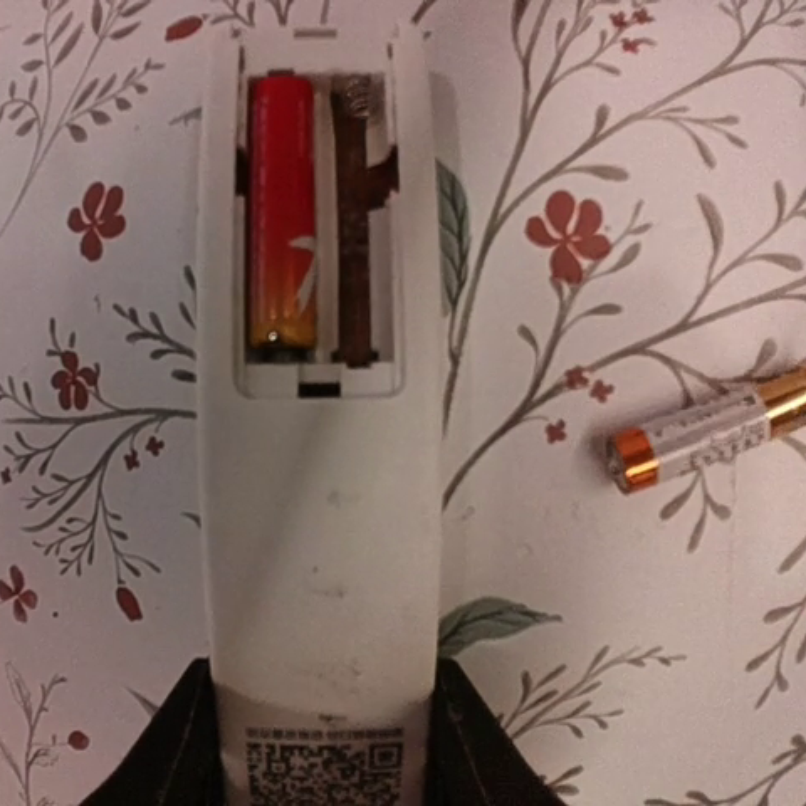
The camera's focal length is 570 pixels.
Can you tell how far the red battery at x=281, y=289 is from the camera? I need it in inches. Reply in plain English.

It's roughly 3.2 in from the lens.

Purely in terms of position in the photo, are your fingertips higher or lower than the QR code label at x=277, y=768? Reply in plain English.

In the photo, the fingertips appear higher than the QR code label at x=277, y=768.

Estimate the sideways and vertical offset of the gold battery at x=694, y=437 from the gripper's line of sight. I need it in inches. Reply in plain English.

Move 2.3 in right and 1.9 in up to align with the gold battery at x=694, y=437.

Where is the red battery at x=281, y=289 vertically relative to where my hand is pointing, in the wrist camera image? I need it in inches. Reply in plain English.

You need 2.6 in up.

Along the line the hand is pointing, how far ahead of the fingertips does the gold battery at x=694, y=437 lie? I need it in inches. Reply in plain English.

Looks like 0.2 in.

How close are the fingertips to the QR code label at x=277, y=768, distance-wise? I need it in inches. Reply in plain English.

I estimate 1.3 in.

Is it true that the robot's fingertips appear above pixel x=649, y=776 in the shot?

Yes.

